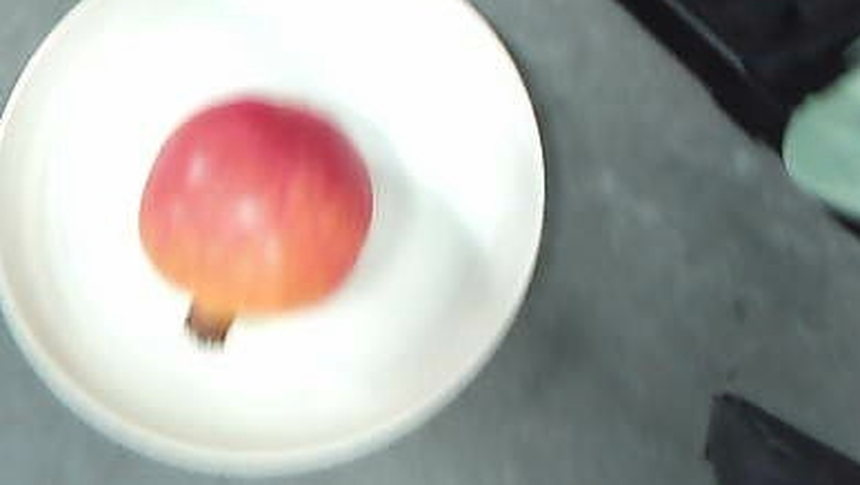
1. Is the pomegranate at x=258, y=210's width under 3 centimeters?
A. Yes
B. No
B
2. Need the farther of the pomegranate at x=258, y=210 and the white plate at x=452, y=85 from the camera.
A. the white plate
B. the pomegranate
A
